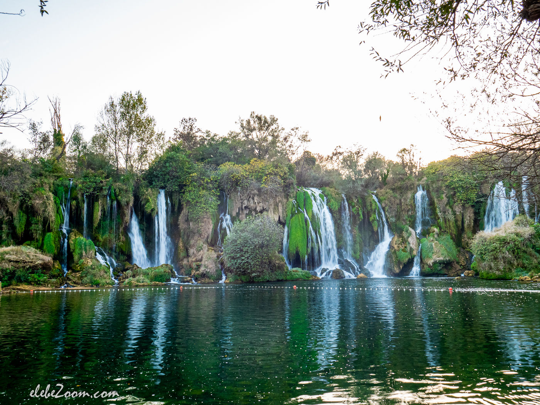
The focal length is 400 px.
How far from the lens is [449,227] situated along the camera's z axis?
47781 mm

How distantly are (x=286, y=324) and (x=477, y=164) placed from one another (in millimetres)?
8436

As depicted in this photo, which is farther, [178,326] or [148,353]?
[178,326]

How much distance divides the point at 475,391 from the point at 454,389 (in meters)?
0.31

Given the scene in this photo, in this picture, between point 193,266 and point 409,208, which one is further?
point 409,208

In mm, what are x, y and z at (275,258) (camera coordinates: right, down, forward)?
(510, 5495, 39188)

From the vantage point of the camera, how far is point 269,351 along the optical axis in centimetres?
938

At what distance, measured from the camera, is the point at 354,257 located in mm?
47938

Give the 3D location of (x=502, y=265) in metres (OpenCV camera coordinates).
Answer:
(20.18, 5.49, 34.81)

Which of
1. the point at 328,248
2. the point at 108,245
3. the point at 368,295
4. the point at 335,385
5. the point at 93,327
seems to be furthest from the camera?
the point at 328,248

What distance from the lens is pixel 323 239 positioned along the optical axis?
45844 millimetres

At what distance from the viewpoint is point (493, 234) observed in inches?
1411

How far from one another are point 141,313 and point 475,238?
1277 inches

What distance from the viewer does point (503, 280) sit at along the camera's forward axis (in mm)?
32656

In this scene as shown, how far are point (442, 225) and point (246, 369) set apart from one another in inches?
1787

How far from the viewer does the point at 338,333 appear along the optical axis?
11.4 metres

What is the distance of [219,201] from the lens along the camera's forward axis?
45500mm

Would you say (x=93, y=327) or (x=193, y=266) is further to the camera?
(x=193, y=266)

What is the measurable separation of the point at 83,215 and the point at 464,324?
3391 centimetres

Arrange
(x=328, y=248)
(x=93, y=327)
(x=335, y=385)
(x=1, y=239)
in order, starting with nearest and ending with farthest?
(x=335, y=385) → (x=93, y=327) → (x=1, y=239) → (x=328, y=248)

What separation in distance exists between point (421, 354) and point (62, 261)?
103ft

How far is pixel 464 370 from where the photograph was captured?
7527 mm

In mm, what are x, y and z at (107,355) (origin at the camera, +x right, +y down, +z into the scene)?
(-3650, 3442, 9008)
